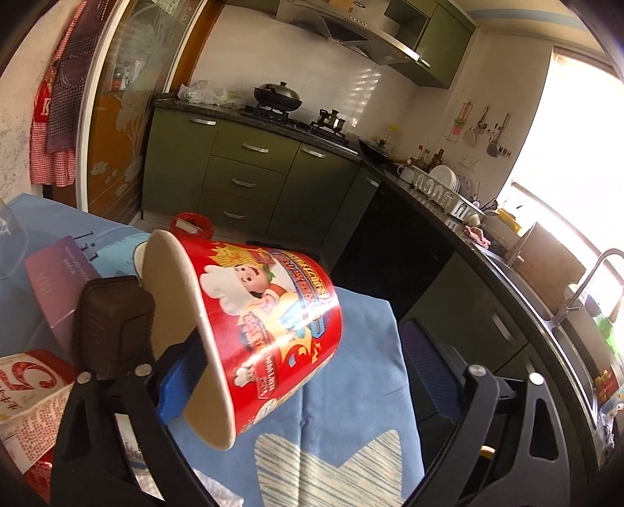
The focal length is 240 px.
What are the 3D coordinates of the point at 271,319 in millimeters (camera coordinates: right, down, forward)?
(-15, 27, 99)

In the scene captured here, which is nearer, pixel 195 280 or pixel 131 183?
pixel 195 280

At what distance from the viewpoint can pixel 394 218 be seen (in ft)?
3.354

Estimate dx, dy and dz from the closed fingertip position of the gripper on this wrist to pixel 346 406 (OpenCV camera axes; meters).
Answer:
(0.034, 0.099, 0.054)

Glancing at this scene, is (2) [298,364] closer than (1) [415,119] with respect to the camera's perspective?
Yes

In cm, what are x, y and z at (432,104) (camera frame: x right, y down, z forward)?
(95.8, -116.2, 138.2)

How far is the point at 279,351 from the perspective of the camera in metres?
0.098

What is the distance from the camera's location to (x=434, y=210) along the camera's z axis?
85.7 centimetres

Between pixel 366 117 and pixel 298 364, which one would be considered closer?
pixel 298 364

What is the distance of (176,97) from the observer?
1077mm

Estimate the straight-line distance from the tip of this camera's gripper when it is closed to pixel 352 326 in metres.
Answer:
0.149

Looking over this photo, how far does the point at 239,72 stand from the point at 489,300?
1903 millimetres

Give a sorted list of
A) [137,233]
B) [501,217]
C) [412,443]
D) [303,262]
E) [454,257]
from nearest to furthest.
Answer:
[303,262], [412,443], [137,233], [454,257], [501,217]

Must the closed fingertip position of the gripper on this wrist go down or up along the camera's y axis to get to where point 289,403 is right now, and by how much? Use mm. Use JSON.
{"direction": "down", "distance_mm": 84}

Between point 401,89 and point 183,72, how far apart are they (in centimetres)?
167.7

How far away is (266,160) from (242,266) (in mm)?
1294

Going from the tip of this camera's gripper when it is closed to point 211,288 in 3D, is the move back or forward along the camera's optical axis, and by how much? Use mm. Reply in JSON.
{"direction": "back", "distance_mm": 48}

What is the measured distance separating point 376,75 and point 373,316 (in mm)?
1965

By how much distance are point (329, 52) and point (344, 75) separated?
8.82 inches

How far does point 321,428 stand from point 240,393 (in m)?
0.124

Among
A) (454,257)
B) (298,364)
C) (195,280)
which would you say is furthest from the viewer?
(454,257)

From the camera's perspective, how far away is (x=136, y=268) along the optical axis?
0.191 m

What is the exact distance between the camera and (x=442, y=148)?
1365mm

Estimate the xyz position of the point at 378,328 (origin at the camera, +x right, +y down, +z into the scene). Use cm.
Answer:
(8.6, 8.7, 27.3)

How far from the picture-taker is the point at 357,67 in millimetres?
1399

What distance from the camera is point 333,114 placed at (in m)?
1.369

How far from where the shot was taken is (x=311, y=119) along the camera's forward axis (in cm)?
156.5
